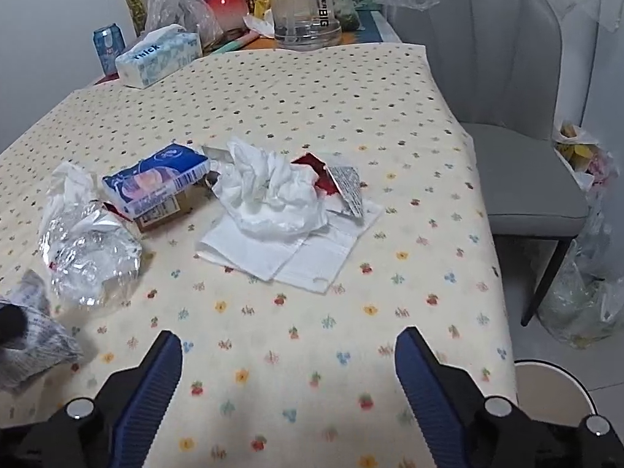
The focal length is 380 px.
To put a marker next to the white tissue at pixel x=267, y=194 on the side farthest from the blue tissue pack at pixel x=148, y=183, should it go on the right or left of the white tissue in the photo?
right
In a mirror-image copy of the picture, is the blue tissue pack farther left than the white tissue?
no
